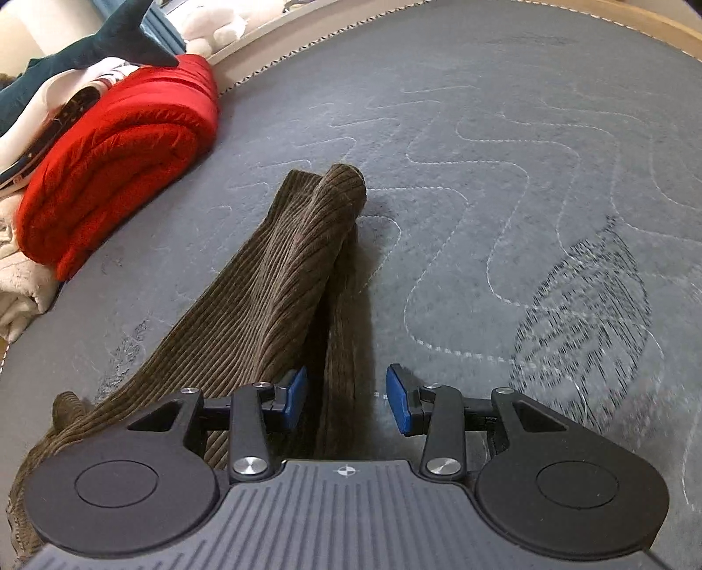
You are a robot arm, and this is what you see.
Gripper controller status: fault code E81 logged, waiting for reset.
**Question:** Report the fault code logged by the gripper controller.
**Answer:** Fault code E81

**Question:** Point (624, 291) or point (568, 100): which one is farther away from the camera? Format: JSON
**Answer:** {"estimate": "point (568, 100)"}

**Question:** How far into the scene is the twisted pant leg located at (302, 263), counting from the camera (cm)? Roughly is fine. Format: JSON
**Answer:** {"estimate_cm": 16}

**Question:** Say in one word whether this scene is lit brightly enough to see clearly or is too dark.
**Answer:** Bright

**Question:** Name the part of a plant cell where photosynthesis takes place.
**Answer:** The chloroplast

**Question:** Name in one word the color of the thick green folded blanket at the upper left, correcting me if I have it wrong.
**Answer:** Red

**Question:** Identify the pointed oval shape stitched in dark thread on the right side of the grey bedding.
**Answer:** It is a stitched leaf design.

